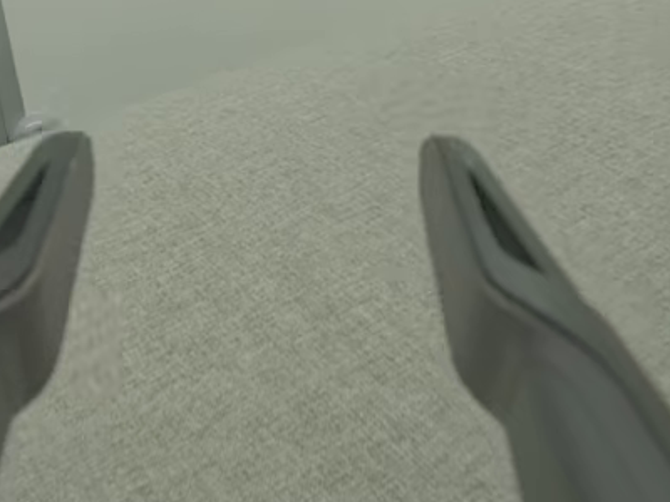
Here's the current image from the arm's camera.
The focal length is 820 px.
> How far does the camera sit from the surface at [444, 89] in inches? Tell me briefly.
The surface at [444, 89] is at a depth of 14 inches.
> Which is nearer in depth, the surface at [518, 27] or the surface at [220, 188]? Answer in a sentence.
Of the two, the surface at [518, 27] and the surface at [220, 188], the one nearest the camera is the surface at [220, 188].
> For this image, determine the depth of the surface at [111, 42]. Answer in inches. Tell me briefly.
The depth of the surface at [111, 42] is 25 inches.
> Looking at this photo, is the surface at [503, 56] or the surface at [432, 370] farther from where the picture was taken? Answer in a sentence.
Out of the surface at [503, 56] and the surface at [432, 370], the one further from the camera is the surface at [503, 56].
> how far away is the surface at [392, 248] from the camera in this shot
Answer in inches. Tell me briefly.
The surface at [392, 248] is at a depth of 10 inches.
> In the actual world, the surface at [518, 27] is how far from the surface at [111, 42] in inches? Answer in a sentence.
The distance of the surface at [518, 27] from the surface at [111, 42] is about 14 inches.
